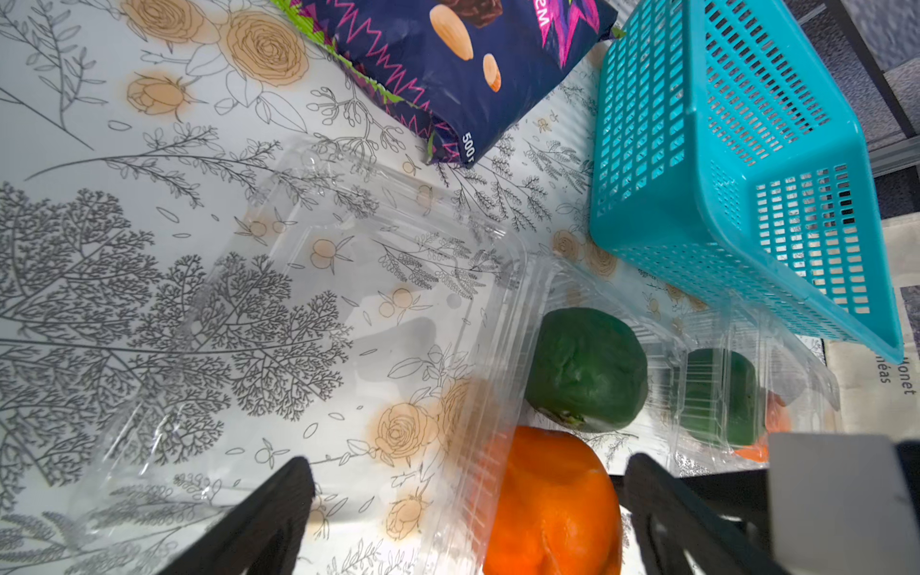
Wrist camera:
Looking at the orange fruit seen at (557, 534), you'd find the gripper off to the left in this shot.
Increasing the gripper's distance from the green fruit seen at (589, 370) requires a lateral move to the left.
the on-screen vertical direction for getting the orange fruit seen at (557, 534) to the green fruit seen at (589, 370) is up
